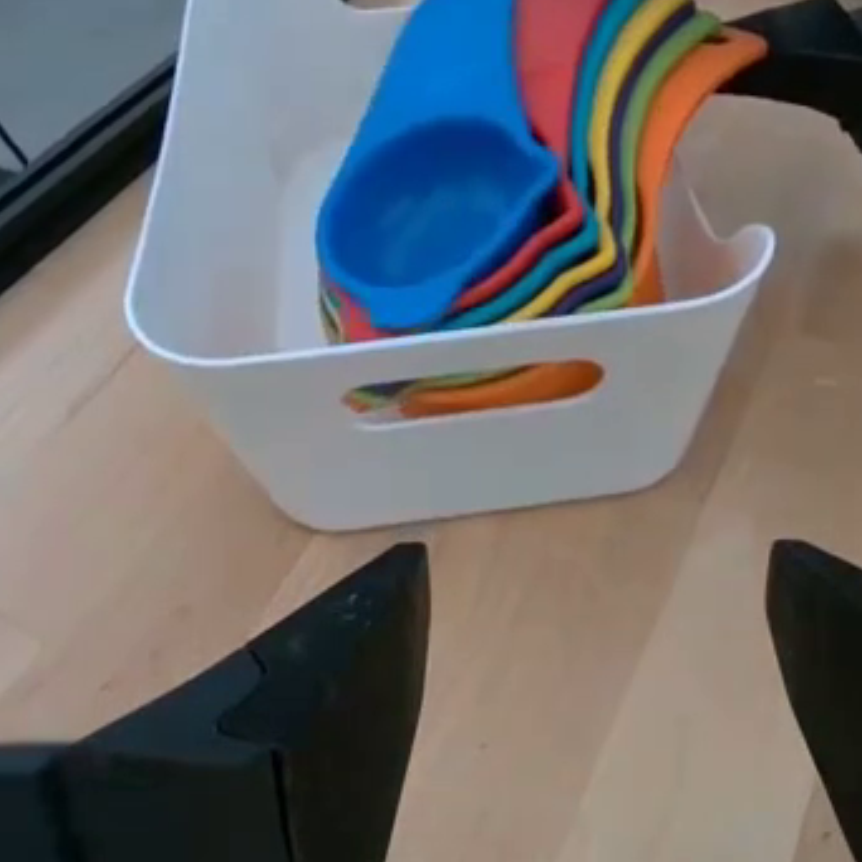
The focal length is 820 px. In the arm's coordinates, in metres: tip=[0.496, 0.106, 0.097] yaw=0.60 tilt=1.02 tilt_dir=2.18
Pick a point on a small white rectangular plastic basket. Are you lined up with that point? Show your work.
Small white rectangular plastic basket: at (465, 452)
Going straight down, the gripper lands at: (571, 794)
Offset right in the image: about -0.024 m
Offset up in the image: about 0.069 m
Image right, in the arm's axes = (cos(yaw), sin(yaw)) = (cos(0.60), sin(0.60)) = (0.825, 0.565)
Image up, in the arm's axes = (-sin(yaw), cos(yaw)) = (-0.565, 0.825)
Move = offset right * image right + offset up * image up = -0.024 * (0.825, 0.565) + 0.069 * (-0.565, 0.825) = (-0.059, 0.043) m
Target = tip + move = (0.496, 0.106) + (-0.059, 0.043) = (0.437, 0.149) m
Distance to move = sqrt((-0.059)^2 + 0.043^2) = 0.073 m
Lined up (within 0.02 m)? 0.073 >= 0.02, so no
